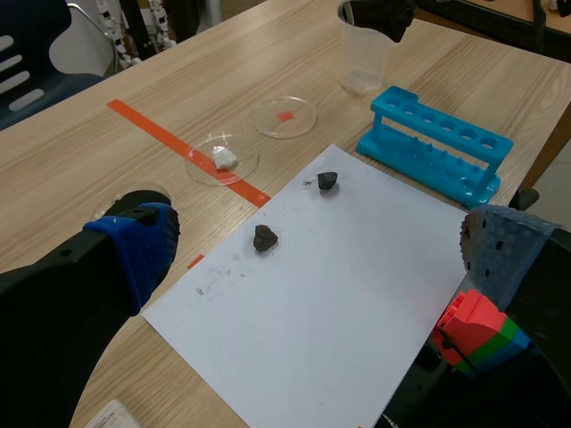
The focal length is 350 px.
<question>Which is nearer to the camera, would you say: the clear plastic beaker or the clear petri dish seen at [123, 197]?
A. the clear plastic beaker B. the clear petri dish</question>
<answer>B</answer>
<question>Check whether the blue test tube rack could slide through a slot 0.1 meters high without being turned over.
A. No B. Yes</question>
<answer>B</answer>
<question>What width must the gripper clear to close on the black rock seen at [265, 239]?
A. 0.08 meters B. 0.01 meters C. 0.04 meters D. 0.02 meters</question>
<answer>D</answer>
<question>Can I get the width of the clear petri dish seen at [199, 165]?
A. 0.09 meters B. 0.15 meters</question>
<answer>A</answer>
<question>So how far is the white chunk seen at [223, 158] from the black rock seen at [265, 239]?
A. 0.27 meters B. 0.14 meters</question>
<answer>B</answer>
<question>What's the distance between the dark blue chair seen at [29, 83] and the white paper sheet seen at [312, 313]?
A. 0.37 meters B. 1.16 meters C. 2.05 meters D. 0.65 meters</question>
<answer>B</answer>
